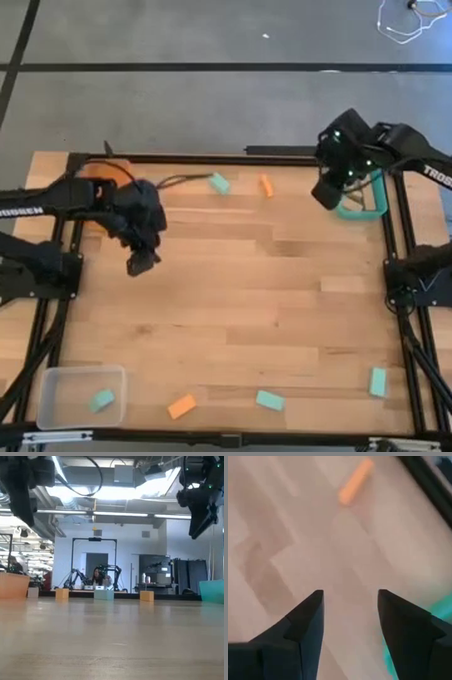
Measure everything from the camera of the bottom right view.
* **end effector to the orange block at [355, 481] axial (centimetres):** 19.5
* **end effector line-up move for the orange block at [355, 481] (centimetres; count right and down as positive):** [2.2, -6.8]
